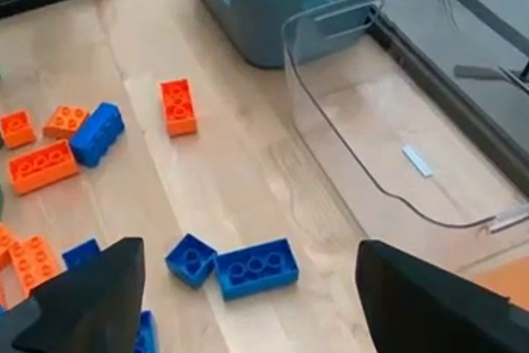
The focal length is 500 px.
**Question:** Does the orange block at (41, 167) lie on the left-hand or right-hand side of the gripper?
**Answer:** left

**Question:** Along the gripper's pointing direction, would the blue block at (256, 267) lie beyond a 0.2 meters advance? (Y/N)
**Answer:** Y

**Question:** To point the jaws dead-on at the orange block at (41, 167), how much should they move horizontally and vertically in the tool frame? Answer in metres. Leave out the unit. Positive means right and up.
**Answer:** (-0.178, -0.112)

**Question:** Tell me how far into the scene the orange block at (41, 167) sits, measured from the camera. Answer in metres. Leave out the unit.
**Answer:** 0.486

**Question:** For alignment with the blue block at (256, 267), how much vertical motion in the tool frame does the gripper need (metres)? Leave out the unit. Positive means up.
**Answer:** -0.163

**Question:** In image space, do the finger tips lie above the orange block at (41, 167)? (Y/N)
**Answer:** N

